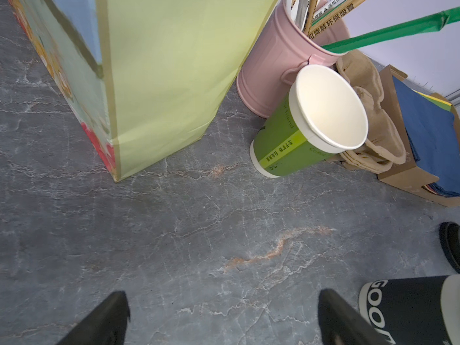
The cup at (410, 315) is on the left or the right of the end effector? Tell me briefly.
To center on the cup at (410, 315), the arm must translate right.

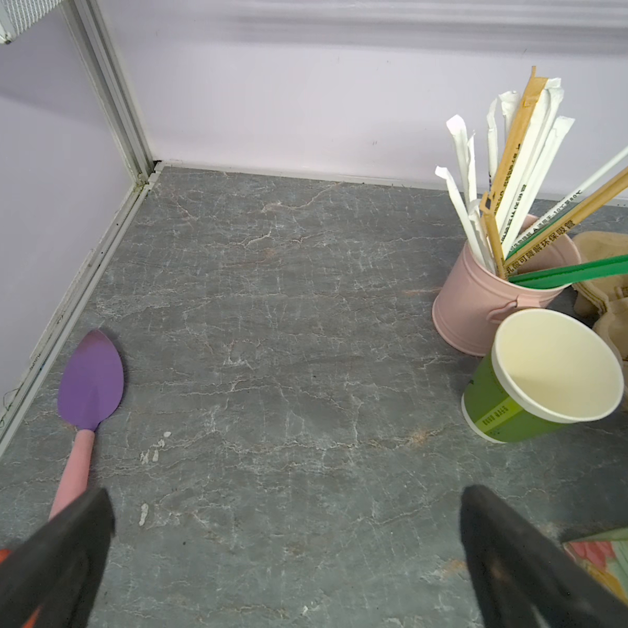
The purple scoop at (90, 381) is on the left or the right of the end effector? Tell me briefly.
To center on the purple scoop at (90, 381), the arm must translate left.

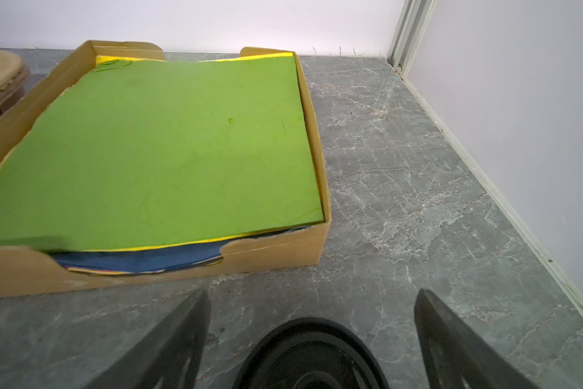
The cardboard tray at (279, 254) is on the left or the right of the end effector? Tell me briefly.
To center on the cardboard tray at (279, 254), the arm must translate left.

